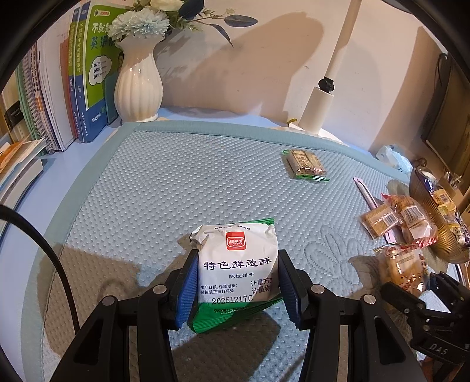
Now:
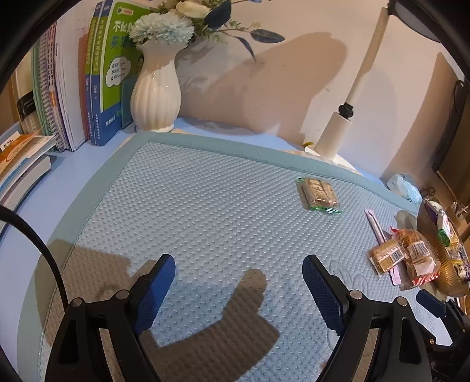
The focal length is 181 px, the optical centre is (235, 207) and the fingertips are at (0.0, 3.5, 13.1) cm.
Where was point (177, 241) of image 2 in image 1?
[169, 220]
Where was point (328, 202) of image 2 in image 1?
[314, 170]
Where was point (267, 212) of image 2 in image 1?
[253, 183]
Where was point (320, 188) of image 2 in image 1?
[304, 158]
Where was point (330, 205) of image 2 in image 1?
[317, 173]
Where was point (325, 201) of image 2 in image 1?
[310, 169]
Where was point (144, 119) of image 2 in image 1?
[129, 111]
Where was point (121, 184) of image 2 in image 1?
[110, 172]
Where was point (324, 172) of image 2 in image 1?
[309, 145]
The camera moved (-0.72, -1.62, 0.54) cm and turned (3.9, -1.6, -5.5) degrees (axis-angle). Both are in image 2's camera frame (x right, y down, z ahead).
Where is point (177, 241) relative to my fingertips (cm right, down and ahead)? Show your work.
In image 1: (169, 220)
Lens distortion: too large to triangulate
Depth by eye ≈ 14.6 cm
Right of the camera ≈ -4.9 cm
Down from the camera ≈ 2.8 cm
Offset = (right, down, depth) - fingertips = (-4.9, 2.8, 14.6) - (0.0, 3.5, 13.1) = (-4.9, -0.7, 1.5) cm
Between the fingers? no
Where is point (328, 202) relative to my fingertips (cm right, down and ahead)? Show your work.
In image 1: (314, 170)
Lens distortion: too large to triangulate
Depth by eye ≈ 21.4 cm
Right of the camera ≈ 12.1 cm
Down from the camera ≈ -0.7 cm
Offset = (right, down, depth) - fingertips = (12.1, -0.7, 21.4) - (0.0, 3.5, 13.1) = (12.1, -4.2, 8.3) cm
Between the fingers? no
